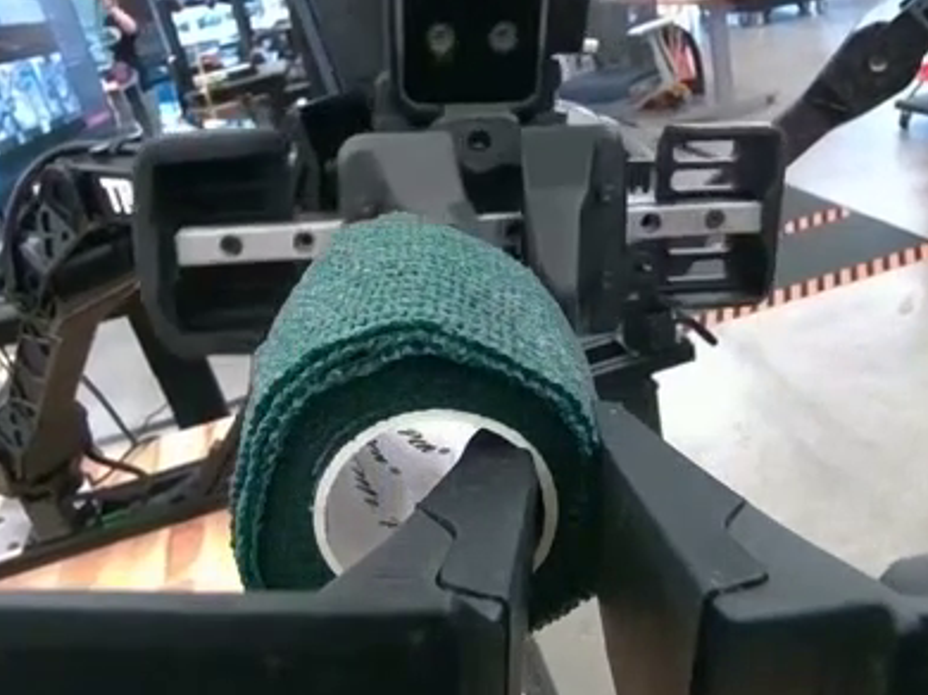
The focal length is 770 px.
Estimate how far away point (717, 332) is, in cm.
250.2
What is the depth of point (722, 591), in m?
0.060
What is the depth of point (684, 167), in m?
0.240
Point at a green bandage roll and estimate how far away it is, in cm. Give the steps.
Pixel: (422, 353)
Endpoints: (252, 391), (597, 437)
Size in the image = √((597 - 252)² + (437 - 391)²) = 348 px
Physical size ≈ 4.3 cm
Distance from the camera = focal length · physical size / size in the image = 770 · 4.3 / 348 = 9.5 cm
